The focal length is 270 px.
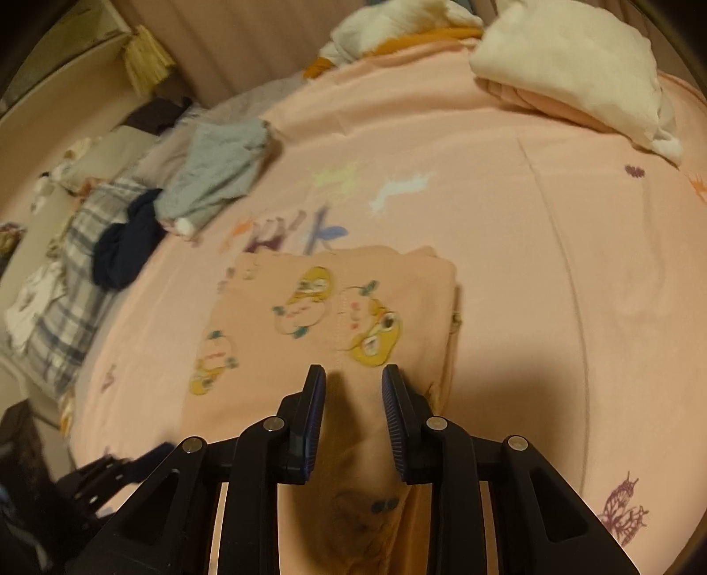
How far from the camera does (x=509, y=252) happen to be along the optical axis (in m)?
0.162

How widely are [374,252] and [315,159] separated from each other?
0.280m

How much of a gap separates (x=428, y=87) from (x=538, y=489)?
43.1cm

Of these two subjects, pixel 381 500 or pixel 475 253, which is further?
pixel 475 253

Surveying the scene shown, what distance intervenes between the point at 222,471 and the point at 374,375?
0.087 m

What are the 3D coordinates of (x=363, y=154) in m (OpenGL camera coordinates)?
(0.013, 0.193, -0.318)

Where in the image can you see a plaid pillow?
[66, 309]

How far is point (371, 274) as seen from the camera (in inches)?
6.60

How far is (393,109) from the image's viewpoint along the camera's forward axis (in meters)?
0.327

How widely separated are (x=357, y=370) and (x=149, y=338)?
35.9 centimetres

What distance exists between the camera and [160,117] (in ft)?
2.584

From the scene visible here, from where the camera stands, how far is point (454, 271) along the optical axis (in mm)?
149

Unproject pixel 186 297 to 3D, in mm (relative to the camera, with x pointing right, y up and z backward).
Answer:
(-229, 7, -322)

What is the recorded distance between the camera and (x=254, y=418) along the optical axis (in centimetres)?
14.8

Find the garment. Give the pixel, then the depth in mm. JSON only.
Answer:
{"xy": [336, 319], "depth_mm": 161}

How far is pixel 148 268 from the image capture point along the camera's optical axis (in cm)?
45.2

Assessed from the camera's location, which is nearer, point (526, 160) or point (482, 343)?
point (482, 343)

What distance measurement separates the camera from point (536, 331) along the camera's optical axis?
128 millimetres

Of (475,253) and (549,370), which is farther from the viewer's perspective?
(475,253)
